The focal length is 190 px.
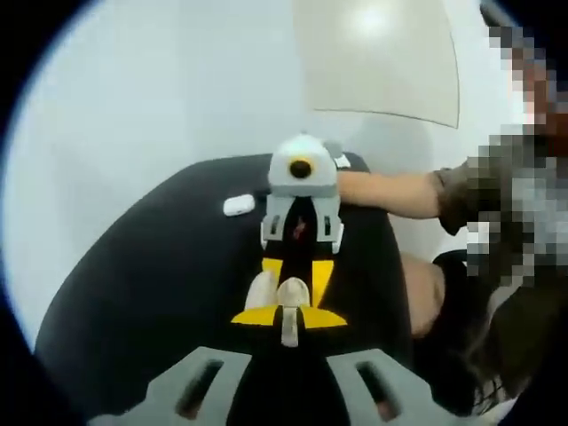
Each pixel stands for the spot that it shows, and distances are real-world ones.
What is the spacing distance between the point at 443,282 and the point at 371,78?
23.80 inches

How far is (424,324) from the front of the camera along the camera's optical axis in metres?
0.206

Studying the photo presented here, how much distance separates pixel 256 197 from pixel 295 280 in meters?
0.249

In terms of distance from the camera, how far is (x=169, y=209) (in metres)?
0.382

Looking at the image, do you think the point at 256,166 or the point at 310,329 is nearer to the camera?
the point at 310,329

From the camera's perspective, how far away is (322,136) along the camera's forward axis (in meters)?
0.606

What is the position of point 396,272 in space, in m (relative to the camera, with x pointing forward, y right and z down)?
(0.189, 0.125, 0.063)

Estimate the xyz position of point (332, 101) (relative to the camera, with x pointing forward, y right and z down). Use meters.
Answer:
(0.526, 0.141, -0.386)

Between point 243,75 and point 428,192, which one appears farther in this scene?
point 243,75

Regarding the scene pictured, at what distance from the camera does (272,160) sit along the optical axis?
197mm

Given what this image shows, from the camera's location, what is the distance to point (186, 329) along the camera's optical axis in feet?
0.492

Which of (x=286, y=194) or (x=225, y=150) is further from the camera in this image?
(x=225, y=150)

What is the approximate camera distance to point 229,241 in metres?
0.266

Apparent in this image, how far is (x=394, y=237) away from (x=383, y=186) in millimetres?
92

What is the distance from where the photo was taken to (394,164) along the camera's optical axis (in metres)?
0.601

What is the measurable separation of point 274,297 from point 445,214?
33.5cm

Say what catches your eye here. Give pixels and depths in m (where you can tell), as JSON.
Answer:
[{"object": "earphone", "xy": [294, 291], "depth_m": 0.146}, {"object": "case", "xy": [239, 206], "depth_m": 0.325}, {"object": "black table", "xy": [133, 293]}]

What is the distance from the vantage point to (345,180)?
0.962 ft
